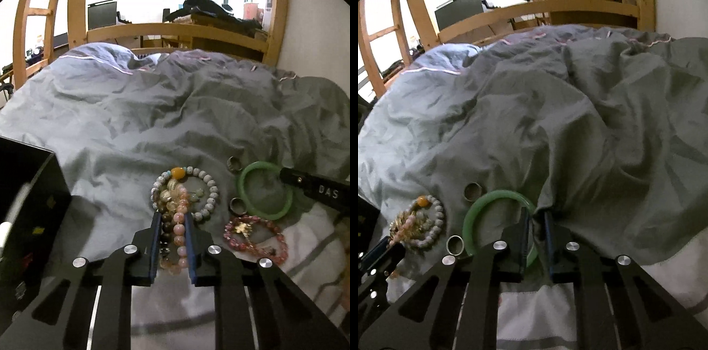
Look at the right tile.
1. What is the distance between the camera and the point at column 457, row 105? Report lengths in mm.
Estimated at 239 millimeters.
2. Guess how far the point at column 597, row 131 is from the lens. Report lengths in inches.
The camera is 4.7 inches from the point at column 597, row 131.
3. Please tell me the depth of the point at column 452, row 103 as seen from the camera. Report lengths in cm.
25.0 centimeters or so.
